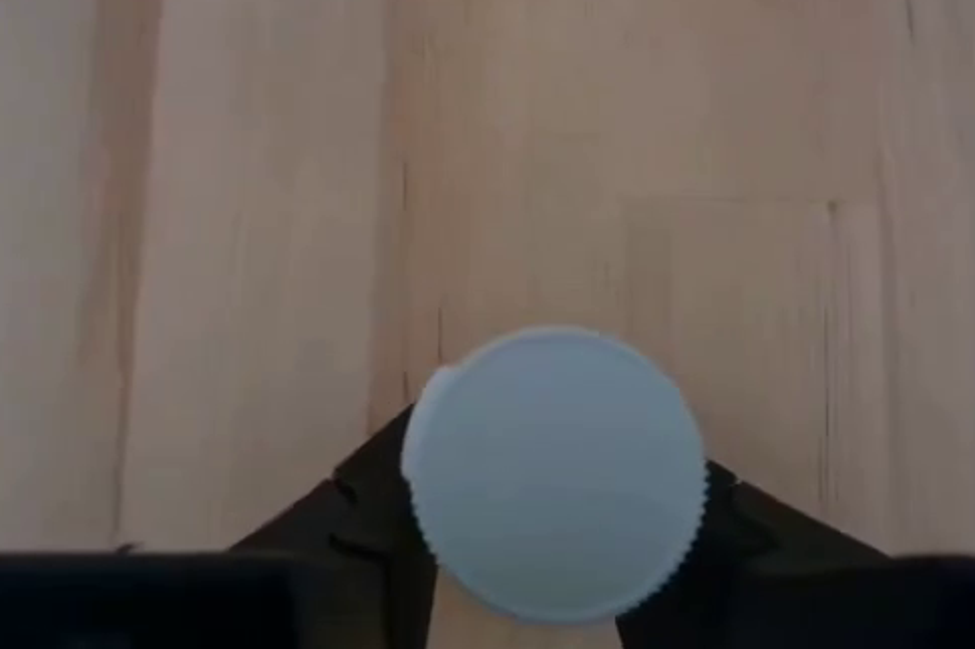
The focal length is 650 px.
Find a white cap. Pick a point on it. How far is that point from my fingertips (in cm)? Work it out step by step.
Where the fingertips would meet: pixel (519, 437), depth: about 11.0 cm
White cap: pixel (555, 453), depth: about 6.4 cm
Ahead = object depth - fingertip depth = 6.4 - 11.0 = -4.6 cm
Right of the fingertips: about -0.1 cm
Down from the fingertips: about -0.6 cm
Total distance = sqrt(ahead^2 + right^2 + down^2) = sqrt((-4.6)^2 + (-0.1)^2 + (-0.6)^2) = 4.6 cm
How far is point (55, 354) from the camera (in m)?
0.130
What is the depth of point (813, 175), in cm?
12.6
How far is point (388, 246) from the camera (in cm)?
12.9
